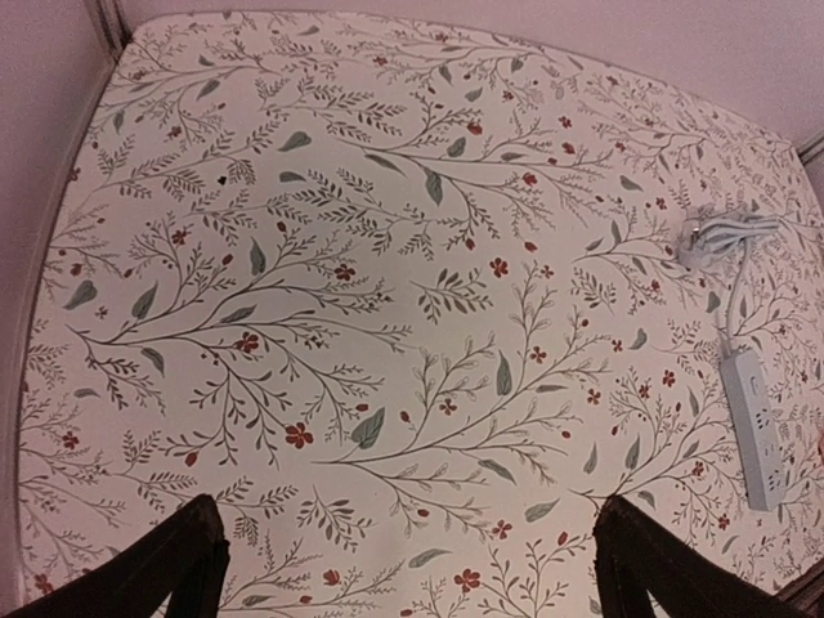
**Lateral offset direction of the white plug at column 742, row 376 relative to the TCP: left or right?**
right

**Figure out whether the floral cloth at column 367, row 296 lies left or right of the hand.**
left

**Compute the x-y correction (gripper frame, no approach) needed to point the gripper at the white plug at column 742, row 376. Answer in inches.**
13 to the right, 5 down

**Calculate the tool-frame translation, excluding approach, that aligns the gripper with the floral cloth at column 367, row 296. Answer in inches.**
1 to the left, 2 down

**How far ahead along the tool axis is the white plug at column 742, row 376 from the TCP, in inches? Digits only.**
9

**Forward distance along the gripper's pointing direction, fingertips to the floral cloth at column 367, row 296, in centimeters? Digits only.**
24

